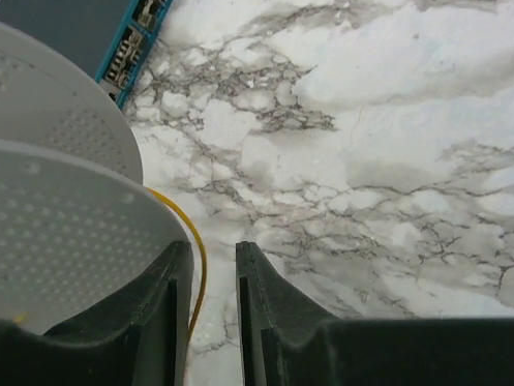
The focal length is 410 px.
Hey, is the white perforated spool near column 12, row 229 within 20 cm of your fingertips right now?

Yes

